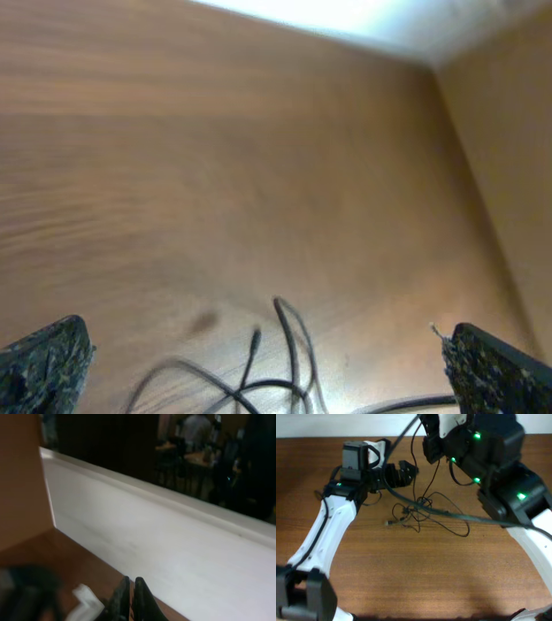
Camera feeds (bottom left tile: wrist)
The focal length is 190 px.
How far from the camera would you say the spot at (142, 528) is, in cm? ~59.0 cm.
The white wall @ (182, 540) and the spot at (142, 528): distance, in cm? ~13.2 cm.
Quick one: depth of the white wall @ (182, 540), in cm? ~51.6 cm.
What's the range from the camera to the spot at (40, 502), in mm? ~872 mm.
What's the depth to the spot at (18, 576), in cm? ~21.0 cm.
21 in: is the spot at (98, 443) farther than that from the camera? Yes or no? Yes.
